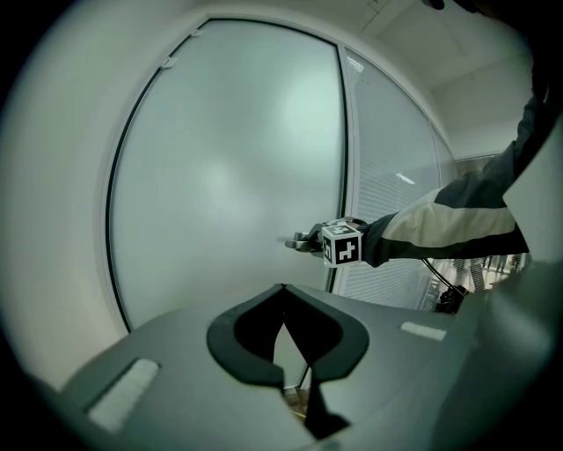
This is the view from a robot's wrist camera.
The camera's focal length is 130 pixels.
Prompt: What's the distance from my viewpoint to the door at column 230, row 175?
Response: Approx. 0.365 m

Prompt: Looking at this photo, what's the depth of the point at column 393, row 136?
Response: Approx. 0.530 m

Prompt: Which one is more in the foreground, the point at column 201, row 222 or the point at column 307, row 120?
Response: The point at column 201, row 222

